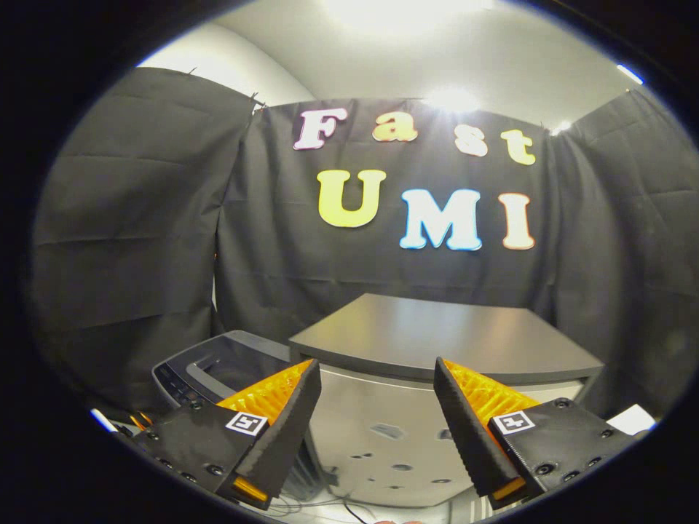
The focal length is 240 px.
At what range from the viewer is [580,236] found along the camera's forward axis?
0.657 meters

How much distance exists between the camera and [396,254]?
102.1 cm

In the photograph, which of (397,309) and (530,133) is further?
(530,133)

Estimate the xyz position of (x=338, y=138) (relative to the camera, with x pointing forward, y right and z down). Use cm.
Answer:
(108.0, -8.1, -72.8)

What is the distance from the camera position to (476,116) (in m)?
0.945

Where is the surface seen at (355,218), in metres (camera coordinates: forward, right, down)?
(1.072, 0.025, -0.226)

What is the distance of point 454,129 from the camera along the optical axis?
963 millimetres

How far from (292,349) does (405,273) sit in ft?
2.621

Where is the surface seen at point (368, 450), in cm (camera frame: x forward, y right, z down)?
(25.3, 1.5, 32.9)

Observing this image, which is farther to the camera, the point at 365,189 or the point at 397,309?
the point at 365,189

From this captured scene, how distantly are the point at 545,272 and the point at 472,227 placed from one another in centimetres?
42.9

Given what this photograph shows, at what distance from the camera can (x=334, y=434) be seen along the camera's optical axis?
26.8cm

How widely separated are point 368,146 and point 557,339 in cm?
116.8

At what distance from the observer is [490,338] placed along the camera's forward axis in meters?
0.277

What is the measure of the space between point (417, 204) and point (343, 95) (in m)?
0.990

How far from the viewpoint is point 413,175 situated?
1.009 m

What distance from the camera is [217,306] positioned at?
1049 millimetres

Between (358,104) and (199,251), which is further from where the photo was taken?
(358,104)

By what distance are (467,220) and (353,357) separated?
2.980 feet

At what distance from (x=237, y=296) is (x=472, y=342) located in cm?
103.7

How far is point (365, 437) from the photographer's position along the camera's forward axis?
0.825ft
